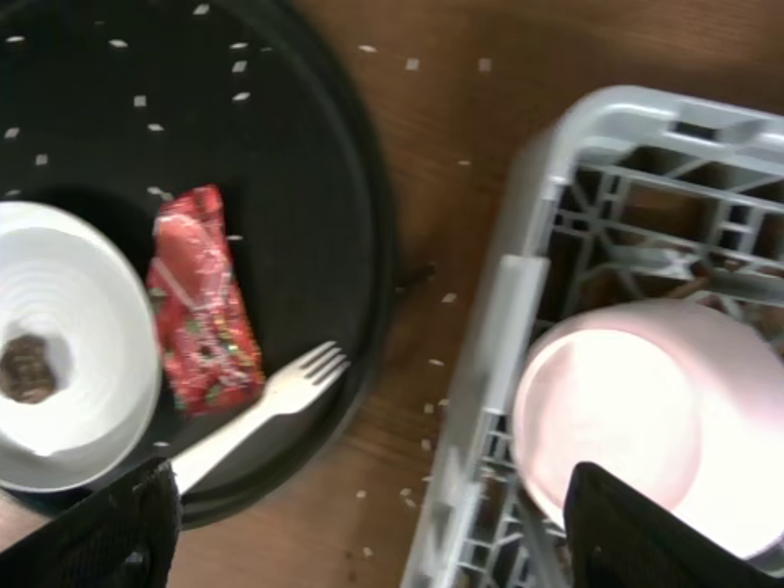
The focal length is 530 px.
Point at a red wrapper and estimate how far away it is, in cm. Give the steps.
Position in the image: (208, 345)
Opposite edges: (172, 201), (224, 407)
Apparent size = √((224 - 172)² + (407 - 201)²) = 212 px
True size ≈ 13.0 cm
Distance from the camera = focal length × true size / apparent size = 530 × 13.0 / 212 = 32.5 cm
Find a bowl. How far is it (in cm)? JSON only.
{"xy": [18, 276], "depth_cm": 35.0}
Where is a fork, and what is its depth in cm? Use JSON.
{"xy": [306, 378], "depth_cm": 32.1}
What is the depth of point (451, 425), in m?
0.283
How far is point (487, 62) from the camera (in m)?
0.297
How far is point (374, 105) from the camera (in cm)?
31.0
